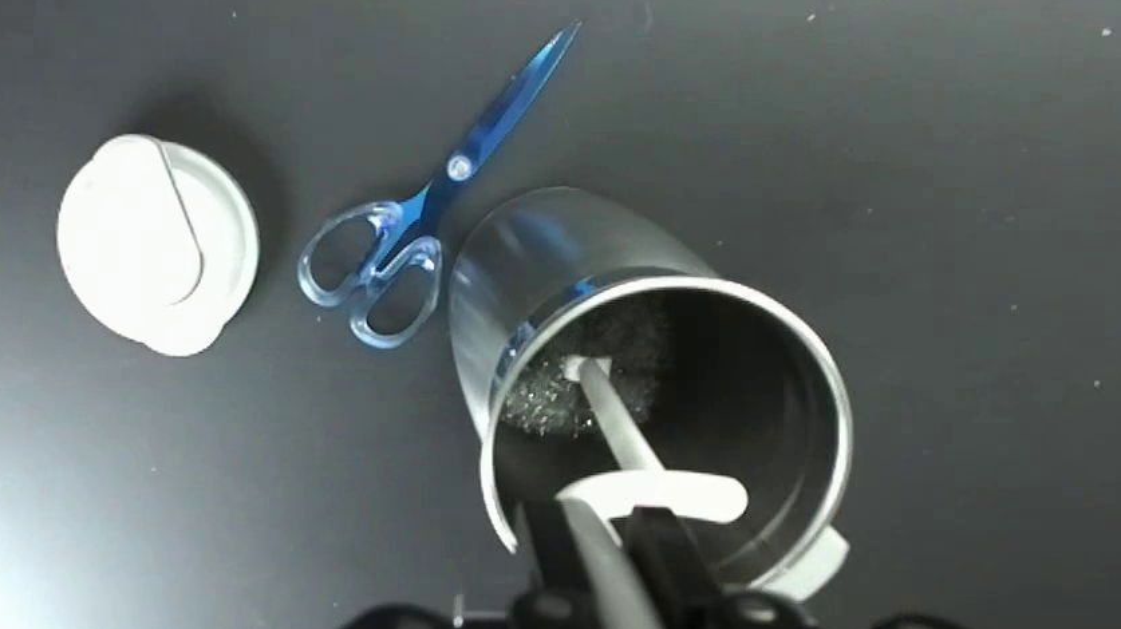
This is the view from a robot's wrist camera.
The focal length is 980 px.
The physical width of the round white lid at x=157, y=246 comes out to 8.8 cm.
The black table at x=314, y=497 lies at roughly 48.3 cm from the camera.
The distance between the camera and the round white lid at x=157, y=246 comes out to 42.9 cm.
